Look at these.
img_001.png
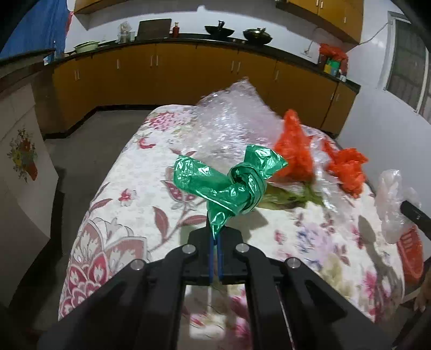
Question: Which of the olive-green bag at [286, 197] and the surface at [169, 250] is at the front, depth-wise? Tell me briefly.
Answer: Closer: the surface at [169, 250]

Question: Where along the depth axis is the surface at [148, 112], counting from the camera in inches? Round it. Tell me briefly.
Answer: Maybe 61 inches.

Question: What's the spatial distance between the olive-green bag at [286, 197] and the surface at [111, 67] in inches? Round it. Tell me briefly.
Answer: roughly 74 inches

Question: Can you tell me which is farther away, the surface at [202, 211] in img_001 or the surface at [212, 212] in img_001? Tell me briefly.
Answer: the surface at [202, 211] in img_001

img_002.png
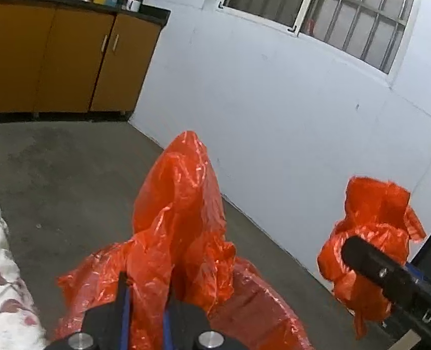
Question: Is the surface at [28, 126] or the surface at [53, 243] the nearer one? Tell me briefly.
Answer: Going with the surface at [53, 243].

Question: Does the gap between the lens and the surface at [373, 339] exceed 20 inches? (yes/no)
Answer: Yes

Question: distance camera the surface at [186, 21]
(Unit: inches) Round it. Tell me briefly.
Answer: It's about 71 inches away.

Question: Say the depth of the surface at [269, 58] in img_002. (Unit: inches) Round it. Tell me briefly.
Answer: Somewhere near 60 inches.

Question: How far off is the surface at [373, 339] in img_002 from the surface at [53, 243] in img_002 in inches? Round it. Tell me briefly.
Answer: roughly 58 inches

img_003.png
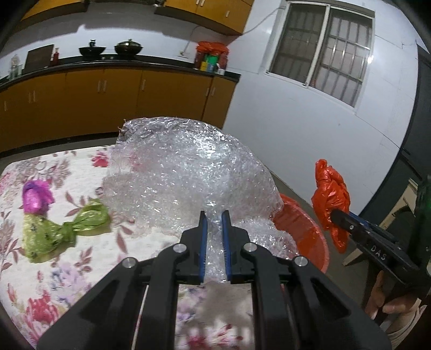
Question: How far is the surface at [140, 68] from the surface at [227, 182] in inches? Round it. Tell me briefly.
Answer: Approximately 63 inches.

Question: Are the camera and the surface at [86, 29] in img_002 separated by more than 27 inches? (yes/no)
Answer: Yes

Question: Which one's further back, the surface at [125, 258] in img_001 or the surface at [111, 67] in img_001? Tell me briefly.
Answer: The surface at [111, 67] in img_001 is the more distant one.

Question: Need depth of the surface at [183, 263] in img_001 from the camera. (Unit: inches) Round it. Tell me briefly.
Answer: Close to 3 inches.

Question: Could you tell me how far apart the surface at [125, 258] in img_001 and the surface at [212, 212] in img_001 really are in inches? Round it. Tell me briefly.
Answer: Just about 4 inches.

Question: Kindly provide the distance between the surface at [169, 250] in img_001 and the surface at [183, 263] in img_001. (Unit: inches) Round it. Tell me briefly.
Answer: That's roughly 4 inches.

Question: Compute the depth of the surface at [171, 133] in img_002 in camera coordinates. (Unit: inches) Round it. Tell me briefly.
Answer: I'd say 77 inches.

